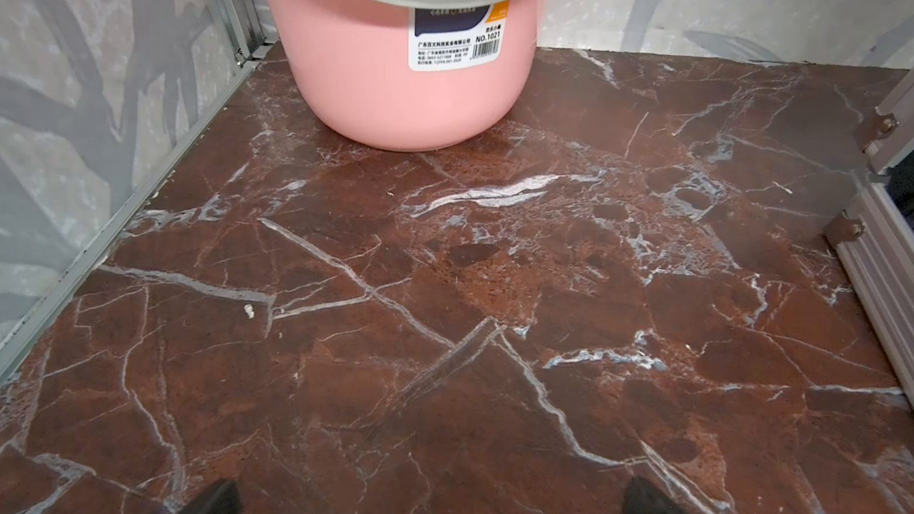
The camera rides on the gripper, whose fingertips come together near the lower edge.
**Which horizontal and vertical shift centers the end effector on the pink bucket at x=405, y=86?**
0.013 m to the left, 0.079 m up

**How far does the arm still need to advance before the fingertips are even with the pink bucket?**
around 0.174 m

